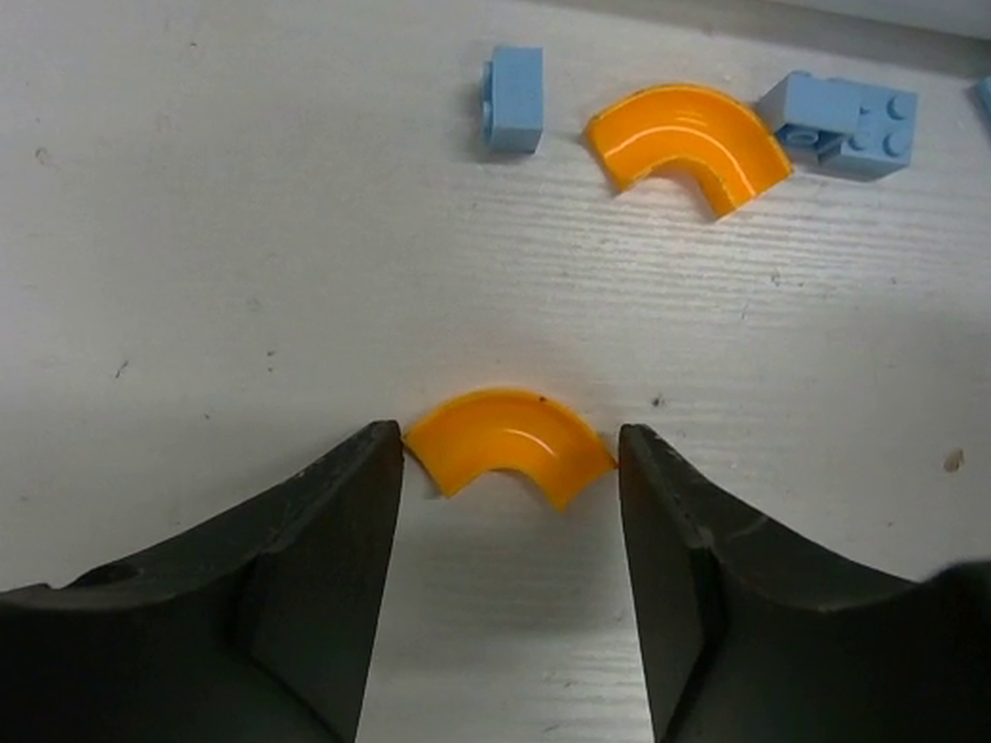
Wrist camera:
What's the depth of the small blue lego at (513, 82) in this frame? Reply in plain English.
Along the camera's viewing axis, the small blue lego at (513, 82) is 5.6 in out.
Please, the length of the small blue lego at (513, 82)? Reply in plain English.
At its longest, the small blue lego at (513, 82) measures roughly 0.8 in.
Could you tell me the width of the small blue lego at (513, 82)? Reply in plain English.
The real-world width of the small blue lego at (513, 82) is close to 0.4 in.
